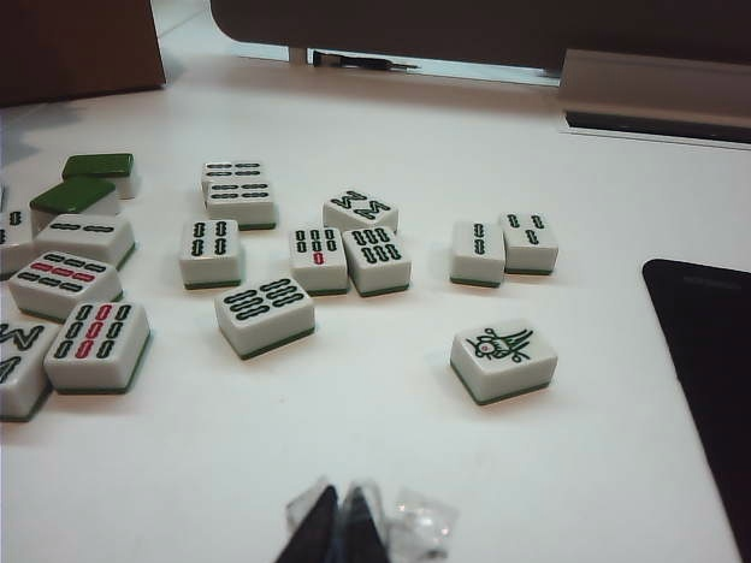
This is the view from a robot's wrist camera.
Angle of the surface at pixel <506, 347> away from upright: 89 deg
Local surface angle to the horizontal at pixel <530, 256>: 86 deg
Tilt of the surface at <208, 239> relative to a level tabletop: 1 deg
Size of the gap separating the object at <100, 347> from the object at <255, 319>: 3.3cm
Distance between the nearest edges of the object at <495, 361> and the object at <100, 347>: 15.4cm
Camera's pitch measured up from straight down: 53 deg
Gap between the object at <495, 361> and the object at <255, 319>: 7.5cm
